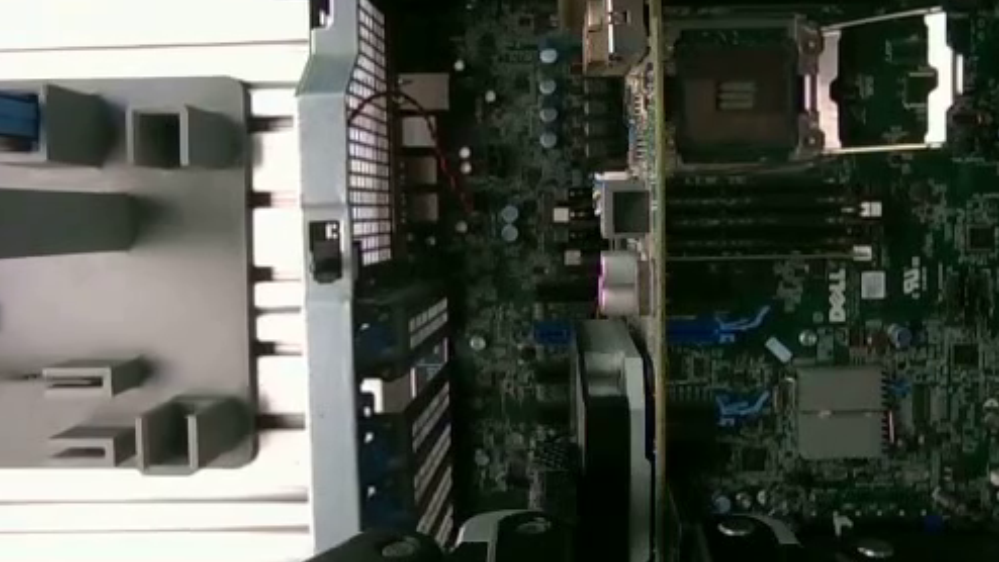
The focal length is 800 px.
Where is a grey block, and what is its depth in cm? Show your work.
Location: (183, 435)
Endpoints: (136, 435), (245, 435)
Apparent span = 245 - 136 = 109 px
True span ≈ 5.3 cm
Depth = focal length × true span / apparent span = 800 × 5.3 / 109 = 38.9 cm
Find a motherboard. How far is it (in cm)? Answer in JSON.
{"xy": [826, 148], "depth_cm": 38.5}
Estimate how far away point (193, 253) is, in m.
0.417
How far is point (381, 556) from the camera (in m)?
0.097
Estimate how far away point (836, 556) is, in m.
0.101
